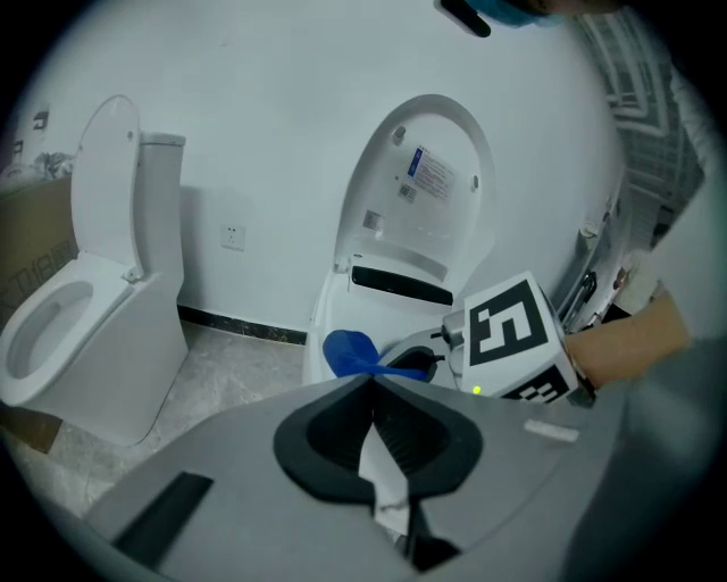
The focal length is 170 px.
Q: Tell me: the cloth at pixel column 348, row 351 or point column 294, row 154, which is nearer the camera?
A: The cloth at pixel column 348, row 351.
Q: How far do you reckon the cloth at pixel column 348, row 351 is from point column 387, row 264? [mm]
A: 288 mm.
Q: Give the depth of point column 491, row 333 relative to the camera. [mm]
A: 100 mm.
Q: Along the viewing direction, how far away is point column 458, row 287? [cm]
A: 49.3 cm.
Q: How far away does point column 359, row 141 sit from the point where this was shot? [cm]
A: 39.3 cm.
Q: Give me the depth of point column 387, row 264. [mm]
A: 437 mm.
